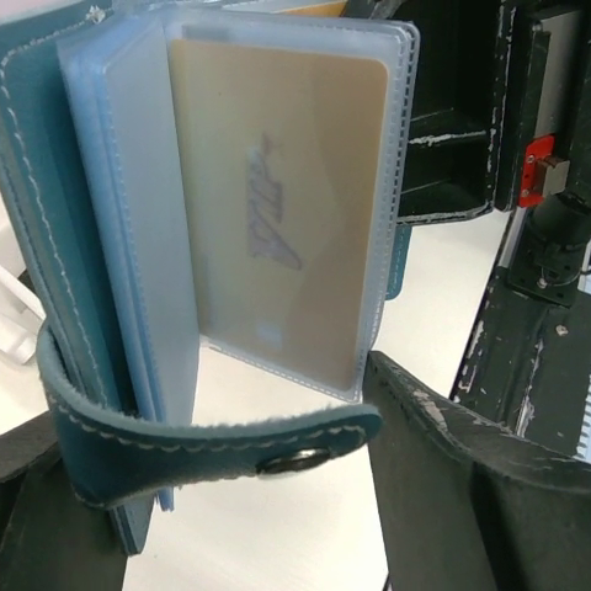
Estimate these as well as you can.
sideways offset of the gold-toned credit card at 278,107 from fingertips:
Right by 0.2 inches.
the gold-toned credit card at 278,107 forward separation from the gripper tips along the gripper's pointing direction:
0.7 inches.
